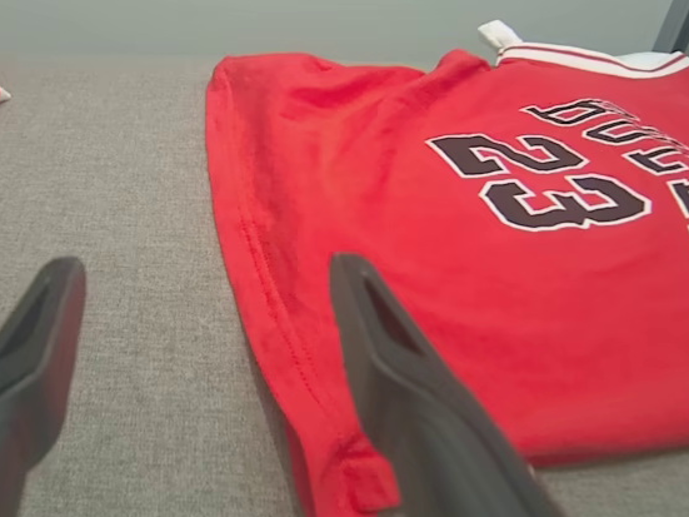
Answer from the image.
* **nearest pick (point (x=614, y=187), point (x=201, y=341)):** point (x=201, y=341)
* **deeper object, point (x=569, y=174) vs point (x=131, y=456):** point (x=569, y=174)
* **point (x=643, y=292) z-depth:** 283 millimetres
* **distance between point (x=201, y=341) and point (x=569, y=174):** 222 millimetres
* **point (x=665, y=134) camera range:** 403 millimetres
* **viewer distance to point (x=180, y=97):** 389 millimetres
* **point (x=643, y=292) → point (x=665, y=134) length:** 164 millimetres
